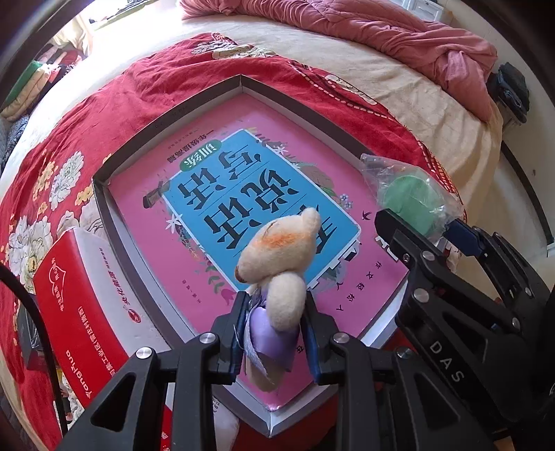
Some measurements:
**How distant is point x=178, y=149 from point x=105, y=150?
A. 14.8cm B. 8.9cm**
A.

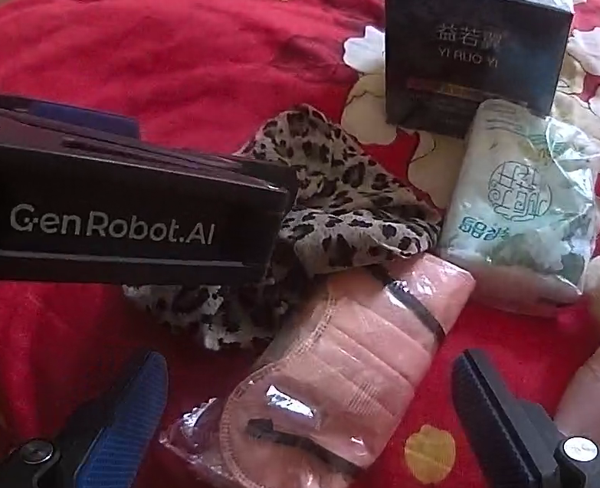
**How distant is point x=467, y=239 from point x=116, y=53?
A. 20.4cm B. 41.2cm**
A.

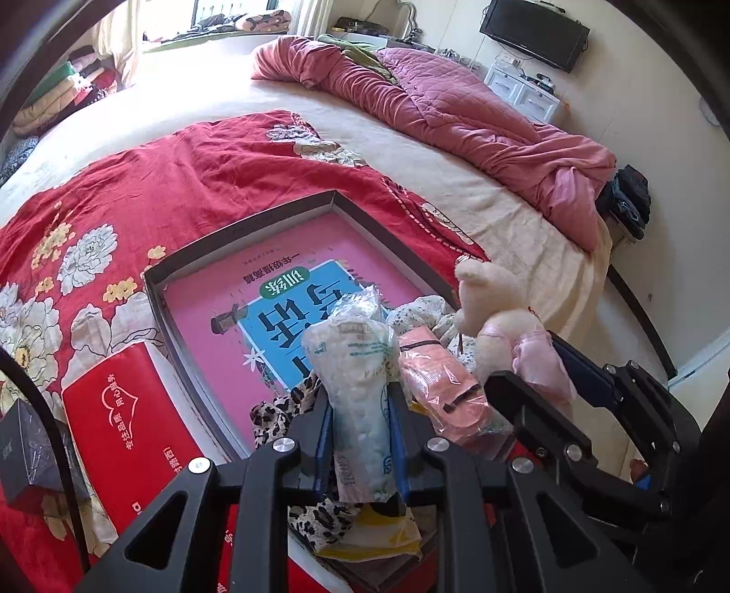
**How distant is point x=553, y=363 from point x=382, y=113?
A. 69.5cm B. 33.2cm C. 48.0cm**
A.

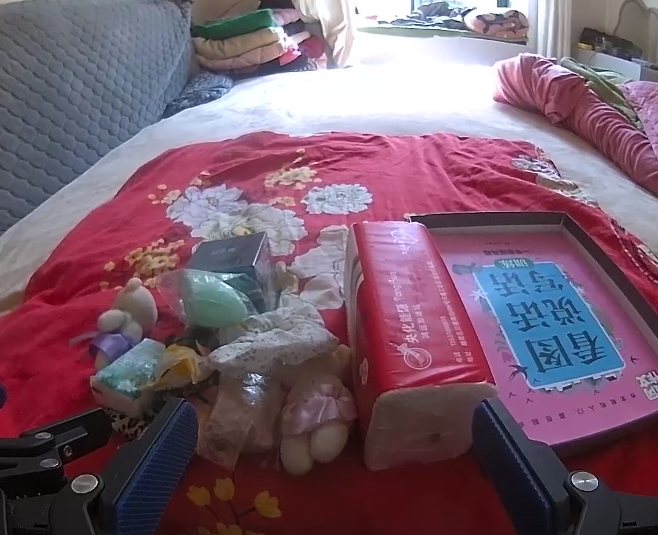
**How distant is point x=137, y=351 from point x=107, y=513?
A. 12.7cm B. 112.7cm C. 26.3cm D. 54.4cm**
C.

